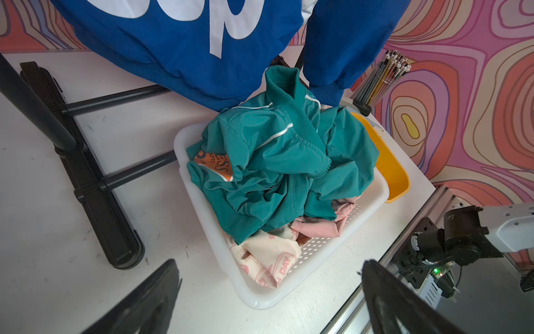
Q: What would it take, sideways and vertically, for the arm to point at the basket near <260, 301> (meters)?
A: 0.01 m to the left / 0.14 m down
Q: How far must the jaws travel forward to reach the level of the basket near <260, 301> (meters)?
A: 0.06 m
